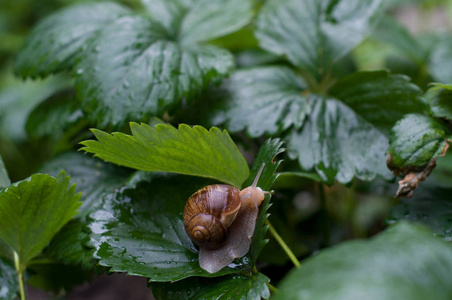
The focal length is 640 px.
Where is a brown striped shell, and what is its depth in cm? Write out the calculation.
Pixel: (211, 214)
Edges: (196, 244), (226, 185)
Size in pixels = √((226 - 196)² + (244 - 185)²) = 66 px
Physical size ≈ 3.0 cm
Distance = focal length · physical size / size in pixels = 640 · 3.0 / 66 = 29.1 cm
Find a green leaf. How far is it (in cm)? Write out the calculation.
Pixel: (163, 227)
Edges: (91, 245), (267, 197)
Size in pixels = √((267 - 91)² + (245 - 197)²) = 182 px
Physical size ≈ 8.3 cm
Distance = focal length · physical size / size in pixels = 640 · 8.3 / 182 = 29.2 cm
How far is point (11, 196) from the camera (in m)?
0.28
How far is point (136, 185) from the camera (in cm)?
31.0
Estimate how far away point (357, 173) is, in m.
0.32
